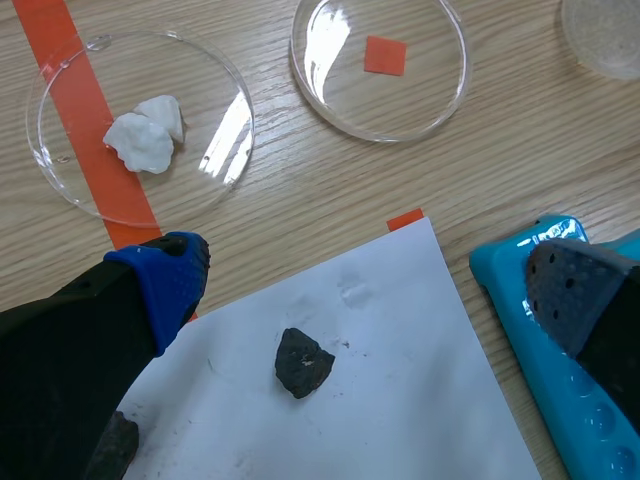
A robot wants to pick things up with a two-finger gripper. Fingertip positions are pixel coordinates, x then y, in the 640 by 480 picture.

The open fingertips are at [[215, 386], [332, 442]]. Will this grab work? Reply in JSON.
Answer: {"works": false, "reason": "misses"}

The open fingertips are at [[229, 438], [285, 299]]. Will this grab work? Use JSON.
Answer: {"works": false, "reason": "slips"}

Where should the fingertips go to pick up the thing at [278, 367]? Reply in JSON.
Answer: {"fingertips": [[257, 393], [344, 328]]}

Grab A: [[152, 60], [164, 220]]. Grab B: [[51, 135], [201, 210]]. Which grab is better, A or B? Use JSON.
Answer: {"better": "A", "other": "slips"}

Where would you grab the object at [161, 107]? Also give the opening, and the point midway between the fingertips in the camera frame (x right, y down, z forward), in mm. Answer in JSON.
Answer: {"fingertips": [[114, 100], [198, 176]], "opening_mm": 50, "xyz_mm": [-74, -48, 173]}

